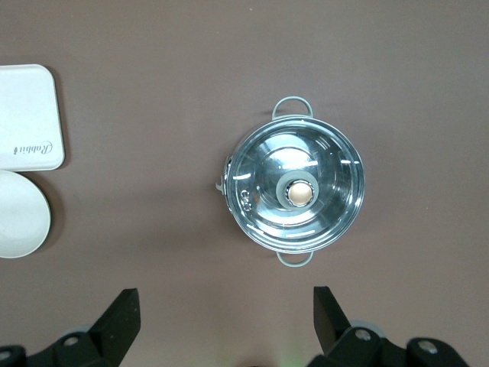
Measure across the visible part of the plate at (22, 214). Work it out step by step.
True size ≈ 17.8 cm
Edges: (25, 177), (25, 254)
Apparent size = 254 − 177 = 77 px
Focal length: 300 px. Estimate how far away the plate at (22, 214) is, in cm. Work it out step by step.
Distance = focal length × true size ÷ apparent size = 300 × 17.8 ÷ 77 = 69.4 cm
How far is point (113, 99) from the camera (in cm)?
62.4
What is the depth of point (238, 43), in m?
0.603
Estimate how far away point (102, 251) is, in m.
0.681
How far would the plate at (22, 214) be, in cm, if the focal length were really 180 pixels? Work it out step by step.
Distance = focal length × true size ÷ apparent size = 180 × 17.8 ÷ 77 = 41.6 cm
